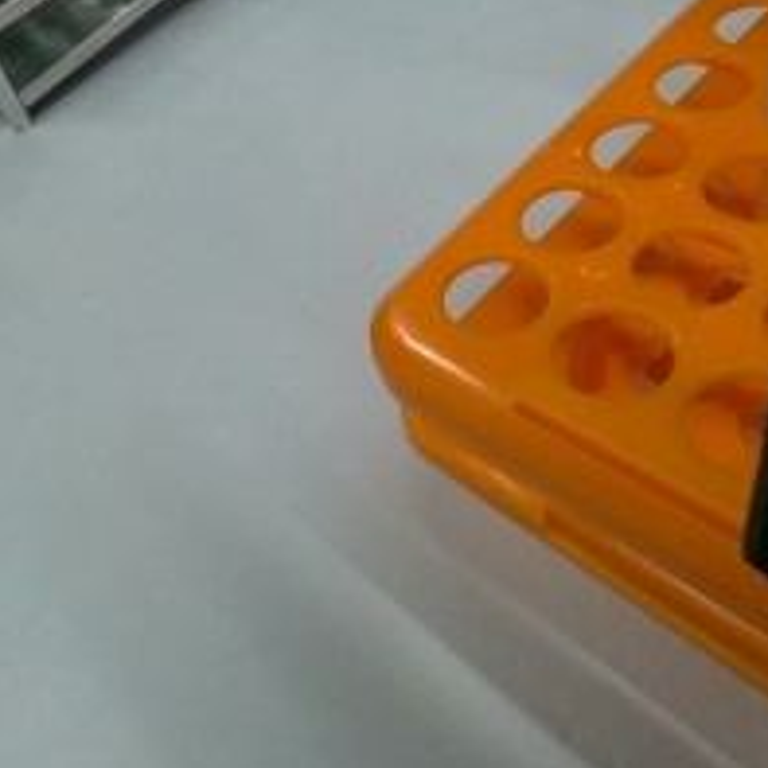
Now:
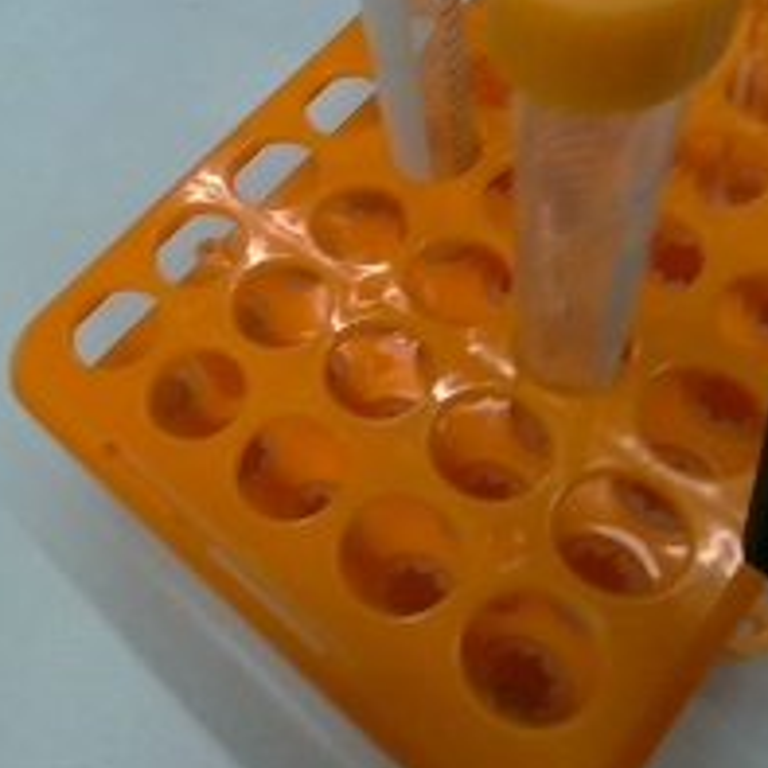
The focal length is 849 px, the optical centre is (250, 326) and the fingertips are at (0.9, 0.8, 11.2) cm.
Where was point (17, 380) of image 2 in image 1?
[384, 350]
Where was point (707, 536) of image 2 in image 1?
out of view
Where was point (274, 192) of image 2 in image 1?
[642, 164]
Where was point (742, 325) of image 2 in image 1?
out of view
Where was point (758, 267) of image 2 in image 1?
out of view
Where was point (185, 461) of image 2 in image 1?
[616, 416]
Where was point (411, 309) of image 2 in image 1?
out of view
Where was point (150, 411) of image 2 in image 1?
[557, 370]
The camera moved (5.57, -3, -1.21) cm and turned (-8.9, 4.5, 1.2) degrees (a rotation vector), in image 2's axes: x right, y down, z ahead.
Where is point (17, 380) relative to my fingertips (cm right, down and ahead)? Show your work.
In image 1: (384, 350)
Lens distortion: small
Corrected for the turn = (384, 350) rotated by (8.9, -4.5, -1.2) degrees = (316, 216)
Shift in x = 316 - 17 = 299 px
Pixels from centre = 316 - 250 = 66 px
Depth = (focal length * move right - pixels from centre * move ahead) / shift = (849 * 5.57 - 66 * (-1.21)) / 299 = (4728.93 - (-79.86)) / 299 = 4808.79 / 299 = 16.1 cm
Right of the camera = (x - centre x) * depth / focal length = (17 - 250) * 16.1 / 849 = -4.4 cm
Down from the camera = (y - centre y) * depth / focal length = (380 - 326) * 16.1 / 849 = 1.0 cm
Offset = (right, down, depth) - fingertips = (-4.4, 1.0, 16.1) - (0.9, 0.8, 11.2) = (-5.3, 0.2, 4.9) cm
Would the fingertips close on that exact spot? no
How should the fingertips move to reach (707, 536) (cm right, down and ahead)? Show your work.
In image 1: out of view, so can't triangulate
Estimated depth ~ 11.9 cm
Right of the camera = (x - centre x) * depth / focal length = (707 - 250) * 11.9 / 849 = 6.4 cm
Down from the camera = (y - centre y) * depth / focal length = (536 - 326) * 11.9 / 849 = 2.9 cm
Offset = (right, down, depth) - fingertips = (6.4, 2.9, 11.9) - (0.9, 0.8, 11.2) = (5.5, 2.1, 0.7) cm
Would the fingertips close on that exact spot? no
